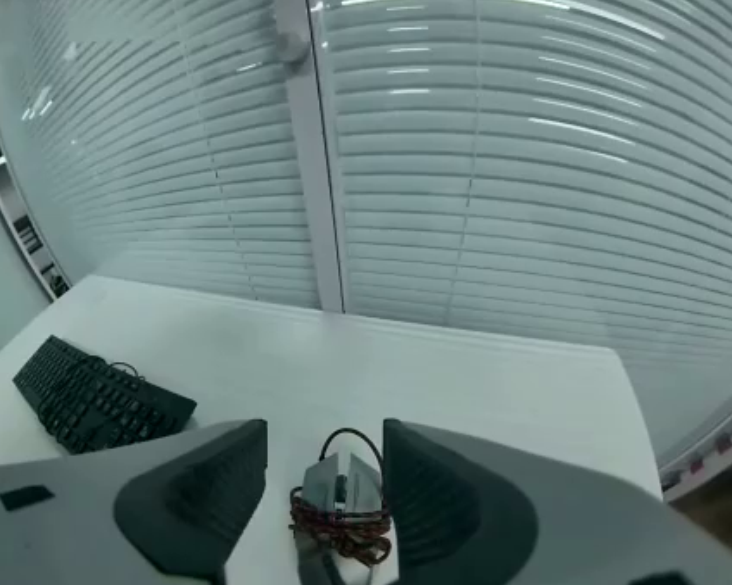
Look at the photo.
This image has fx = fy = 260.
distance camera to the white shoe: White shoe not found
